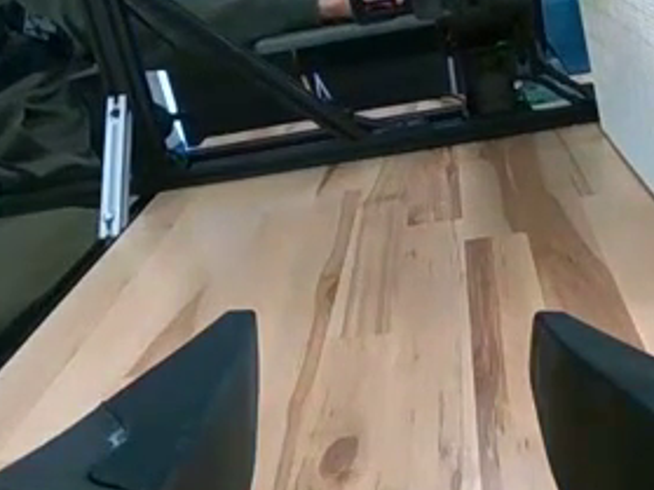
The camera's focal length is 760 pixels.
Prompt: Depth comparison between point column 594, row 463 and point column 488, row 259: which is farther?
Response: Point column 488, row 259

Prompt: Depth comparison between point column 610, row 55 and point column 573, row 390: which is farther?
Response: Point column 610, row 55

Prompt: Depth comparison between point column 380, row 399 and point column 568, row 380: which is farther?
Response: Point column 380, row 399

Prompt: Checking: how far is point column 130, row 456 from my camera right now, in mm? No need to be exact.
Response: Around 65 mm

